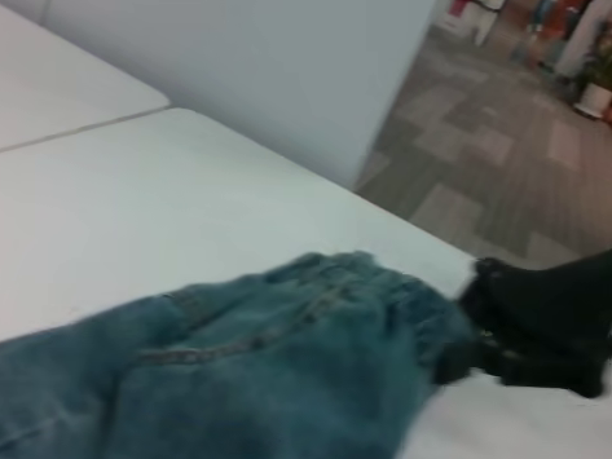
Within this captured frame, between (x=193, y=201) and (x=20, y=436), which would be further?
(x=193, y=201)

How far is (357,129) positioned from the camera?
0.79 m

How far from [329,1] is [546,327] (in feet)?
1.44

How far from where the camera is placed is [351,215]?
721mm

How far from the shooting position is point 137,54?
0.84 metres

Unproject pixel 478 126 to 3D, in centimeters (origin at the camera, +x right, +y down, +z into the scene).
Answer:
(91.2, -55.2, 424.6)

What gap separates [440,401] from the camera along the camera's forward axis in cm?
50.2

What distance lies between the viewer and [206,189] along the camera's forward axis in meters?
0.65

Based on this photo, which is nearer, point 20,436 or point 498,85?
point 20,436

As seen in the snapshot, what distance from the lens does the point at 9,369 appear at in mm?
340

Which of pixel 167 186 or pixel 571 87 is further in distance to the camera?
pixel 571 87

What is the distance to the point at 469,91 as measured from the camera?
196.79 inches

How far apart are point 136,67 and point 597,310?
1.883 ft

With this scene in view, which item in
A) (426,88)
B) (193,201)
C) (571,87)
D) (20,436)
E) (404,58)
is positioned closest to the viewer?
(20,436)

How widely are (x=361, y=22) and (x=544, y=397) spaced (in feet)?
1.26

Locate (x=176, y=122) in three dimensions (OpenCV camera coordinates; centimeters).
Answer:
(-12.5, -10.4, 75.7)

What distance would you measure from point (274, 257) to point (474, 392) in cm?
16.9

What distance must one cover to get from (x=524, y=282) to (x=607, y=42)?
619.9 cm

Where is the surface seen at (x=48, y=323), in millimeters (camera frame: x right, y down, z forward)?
(-135, 50, 411)

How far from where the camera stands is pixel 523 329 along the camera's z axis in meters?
0.43

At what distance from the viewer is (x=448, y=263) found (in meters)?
0.71

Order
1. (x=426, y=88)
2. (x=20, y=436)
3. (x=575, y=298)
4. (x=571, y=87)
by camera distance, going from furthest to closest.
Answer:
(x=571, y=87), (x=426, y=88), (x=575, y=298), (x=20, y=436)

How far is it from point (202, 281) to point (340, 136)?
0.33 m
